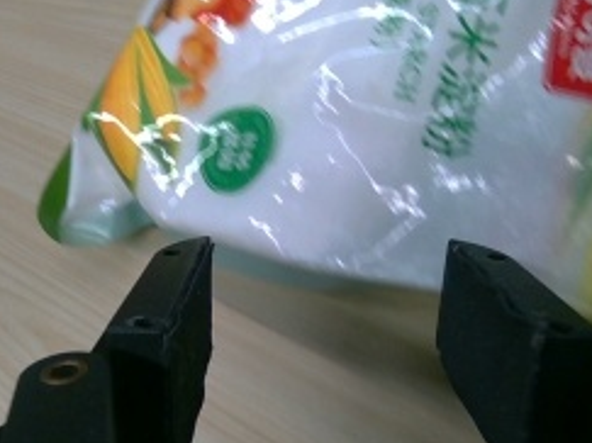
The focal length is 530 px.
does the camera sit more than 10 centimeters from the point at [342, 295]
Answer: Yes.
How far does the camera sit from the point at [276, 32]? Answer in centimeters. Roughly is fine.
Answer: 15 centimeters.
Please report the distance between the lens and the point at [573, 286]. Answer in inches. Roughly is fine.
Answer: 4 inches.
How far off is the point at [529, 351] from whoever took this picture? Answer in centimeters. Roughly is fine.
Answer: 7 centimeters.
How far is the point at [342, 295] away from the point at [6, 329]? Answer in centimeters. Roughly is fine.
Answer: 12 centimeters.
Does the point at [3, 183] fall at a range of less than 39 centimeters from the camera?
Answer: Yes.
